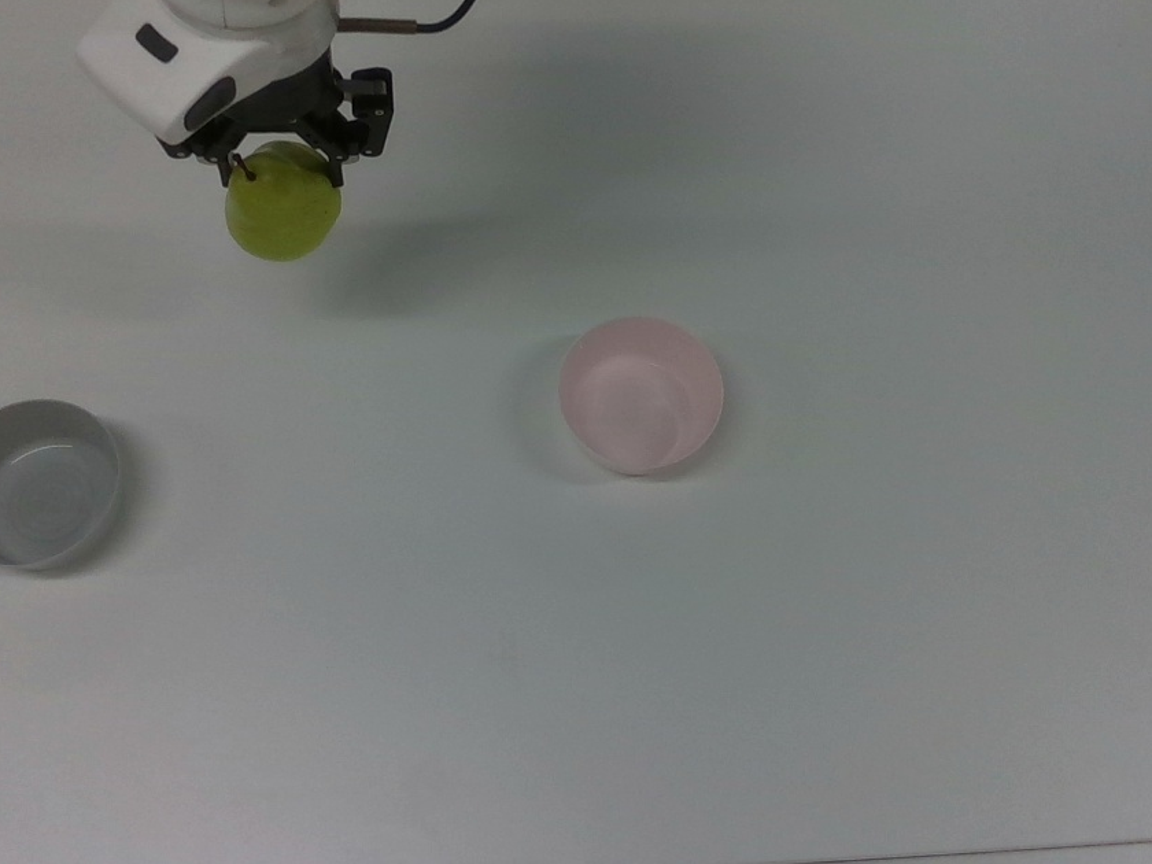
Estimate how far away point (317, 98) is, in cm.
66.6
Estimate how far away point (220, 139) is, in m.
0.711
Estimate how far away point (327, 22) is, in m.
0.603
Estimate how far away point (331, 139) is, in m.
0.728
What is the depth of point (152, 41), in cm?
57.5
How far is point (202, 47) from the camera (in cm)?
57.2
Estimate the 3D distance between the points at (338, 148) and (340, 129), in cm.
1.5
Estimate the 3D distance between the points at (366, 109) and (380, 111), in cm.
1.1
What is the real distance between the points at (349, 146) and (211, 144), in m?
0.082
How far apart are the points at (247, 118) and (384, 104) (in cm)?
8.3
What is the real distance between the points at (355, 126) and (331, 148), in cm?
2.1
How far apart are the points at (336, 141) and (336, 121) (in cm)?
2.2
